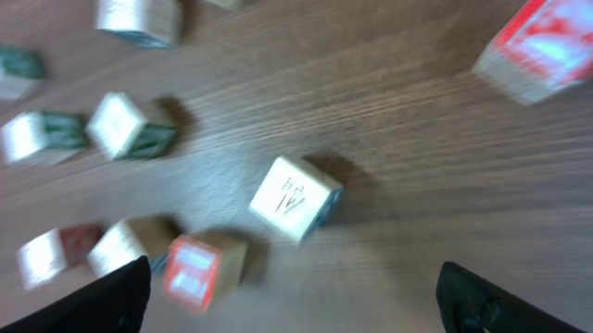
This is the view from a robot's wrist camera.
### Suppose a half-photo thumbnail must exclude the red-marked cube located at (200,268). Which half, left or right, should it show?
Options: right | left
right

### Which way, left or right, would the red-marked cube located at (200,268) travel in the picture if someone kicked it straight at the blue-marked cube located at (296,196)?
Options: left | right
right

